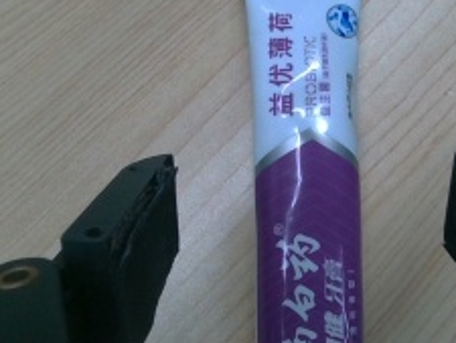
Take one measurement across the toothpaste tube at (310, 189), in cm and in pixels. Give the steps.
Physical size ≈ 3.3 cm
Edges: (256, 189), (359, 189)
Apparent size = 359 - 256 = 103 px
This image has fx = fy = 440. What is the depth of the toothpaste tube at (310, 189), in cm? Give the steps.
Distance = focal length · physical size / apparent size = 440 · 3.3 / 103 = 14.1 cm
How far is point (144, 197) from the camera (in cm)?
8.4
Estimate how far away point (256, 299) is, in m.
0.140
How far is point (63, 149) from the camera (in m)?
0.165
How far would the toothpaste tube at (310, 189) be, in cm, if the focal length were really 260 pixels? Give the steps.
Distance = focal length · physical size / apparent size = 260 · 3.3 / 103 = 8.3 cm
